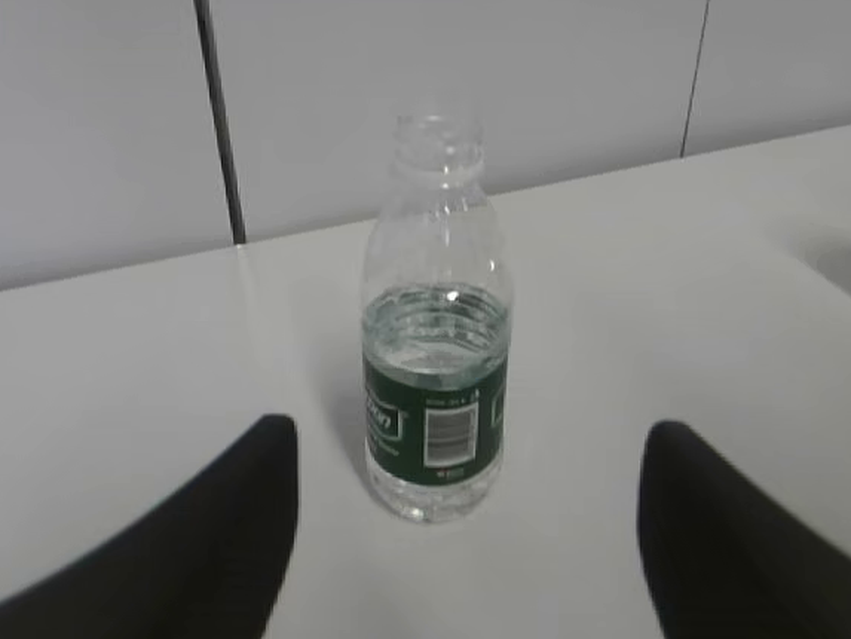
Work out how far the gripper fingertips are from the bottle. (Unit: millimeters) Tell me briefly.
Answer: I'd put it at 145 mm.
